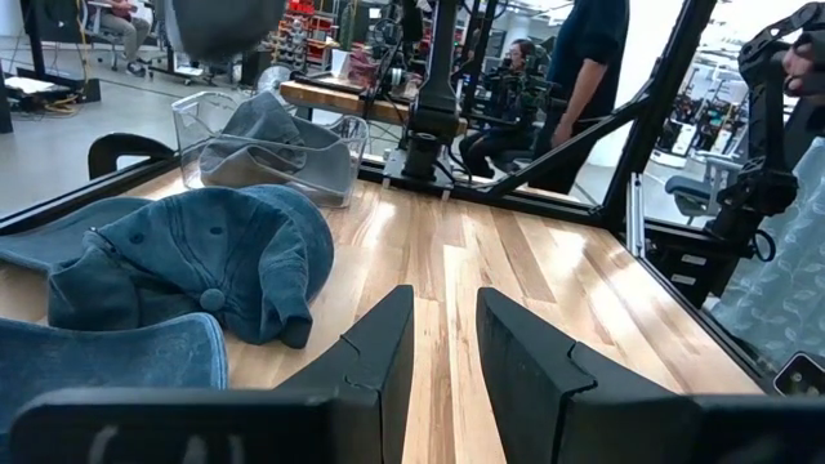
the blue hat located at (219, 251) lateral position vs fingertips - 18 cm left.
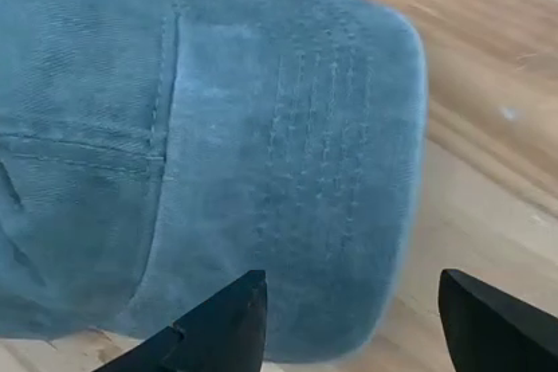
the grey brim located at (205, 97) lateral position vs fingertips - 4 cm left.
